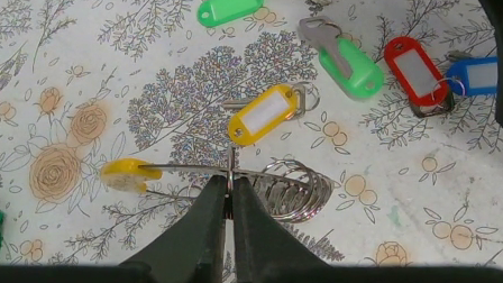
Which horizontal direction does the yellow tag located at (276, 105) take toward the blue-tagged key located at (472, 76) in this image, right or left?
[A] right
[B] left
[A] right
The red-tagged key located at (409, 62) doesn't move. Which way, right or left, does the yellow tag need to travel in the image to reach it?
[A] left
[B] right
[B] right
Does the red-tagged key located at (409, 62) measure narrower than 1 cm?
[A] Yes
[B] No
[B] No
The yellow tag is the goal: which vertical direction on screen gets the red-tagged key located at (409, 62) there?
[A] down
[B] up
[A] down
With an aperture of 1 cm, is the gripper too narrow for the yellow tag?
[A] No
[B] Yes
[B] Yes
